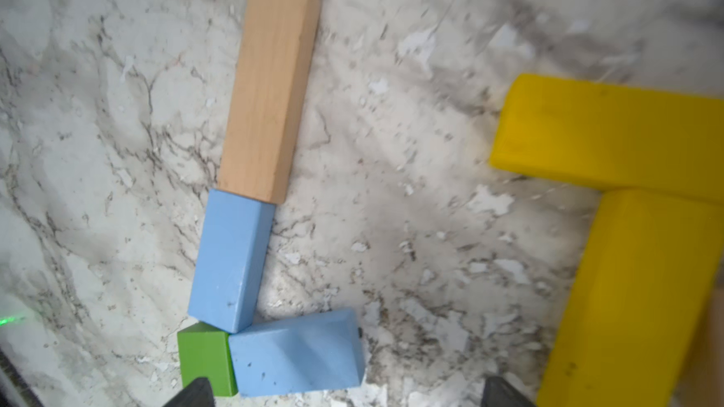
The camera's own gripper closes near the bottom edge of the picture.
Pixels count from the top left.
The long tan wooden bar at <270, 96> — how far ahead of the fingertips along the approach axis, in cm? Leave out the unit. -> 7.3
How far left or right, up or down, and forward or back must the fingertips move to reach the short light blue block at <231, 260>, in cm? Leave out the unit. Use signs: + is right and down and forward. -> [-5.2, -2.1, 5.0]
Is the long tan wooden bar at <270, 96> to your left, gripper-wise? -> Yes.
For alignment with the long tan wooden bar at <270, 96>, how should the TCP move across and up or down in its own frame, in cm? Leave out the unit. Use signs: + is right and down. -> [-3.2, -8.5]
